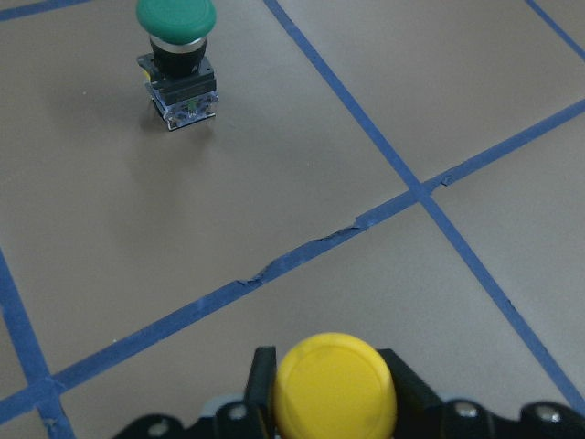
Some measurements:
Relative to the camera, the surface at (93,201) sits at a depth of 24.1 cm.
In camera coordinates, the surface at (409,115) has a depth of 31.0 cm.
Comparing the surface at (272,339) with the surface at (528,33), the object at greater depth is the surface at (528,33).
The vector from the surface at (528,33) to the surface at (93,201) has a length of 38.2 cm.
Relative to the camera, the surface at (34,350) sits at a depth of 20.5 cm.
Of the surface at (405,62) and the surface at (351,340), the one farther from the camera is the surface at (405,62).
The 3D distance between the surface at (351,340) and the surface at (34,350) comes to 16.0 cm.
